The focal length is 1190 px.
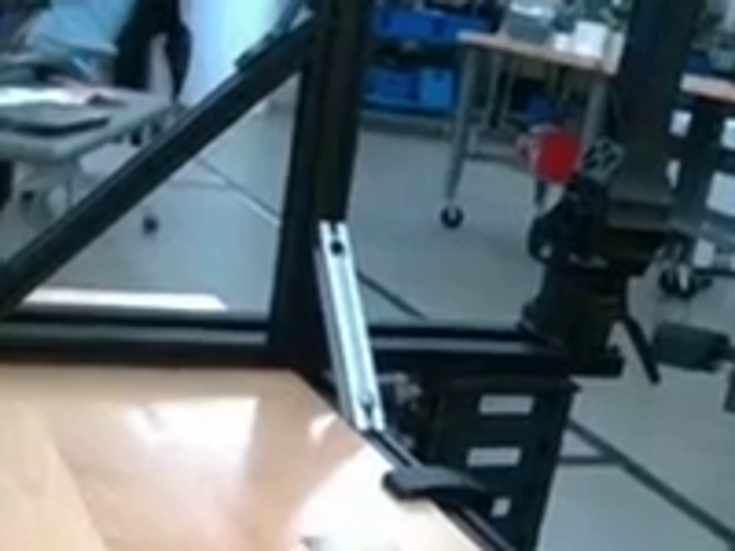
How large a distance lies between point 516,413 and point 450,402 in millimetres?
57

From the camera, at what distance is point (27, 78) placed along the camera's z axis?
1.500 meters

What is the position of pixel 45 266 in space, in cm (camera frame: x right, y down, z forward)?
(-20.0, -0.5, 75.5)

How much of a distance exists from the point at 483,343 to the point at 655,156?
189mm

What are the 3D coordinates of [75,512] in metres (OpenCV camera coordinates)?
(-0.138, 0.113, 0.564)

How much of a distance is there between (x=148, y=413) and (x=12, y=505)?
0.508 feet

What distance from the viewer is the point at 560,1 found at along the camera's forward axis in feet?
18.085

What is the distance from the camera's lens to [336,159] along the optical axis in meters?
0.800

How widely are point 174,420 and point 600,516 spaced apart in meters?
2.269

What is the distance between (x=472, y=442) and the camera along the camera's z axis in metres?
0.893

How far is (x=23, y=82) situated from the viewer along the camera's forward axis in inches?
57.44

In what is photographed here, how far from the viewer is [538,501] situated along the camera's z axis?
92.6cm

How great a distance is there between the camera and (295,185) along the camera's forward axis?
804mm

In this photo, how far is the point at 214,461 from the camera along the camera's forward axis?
2.140ft

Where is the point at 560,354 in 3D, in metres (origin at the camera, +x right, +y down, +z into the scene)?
(0.152, 0.063, 0.928)

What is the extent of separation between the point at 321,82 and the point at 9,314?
0.822 feet

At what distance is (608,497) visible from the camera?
292.6 centimetres
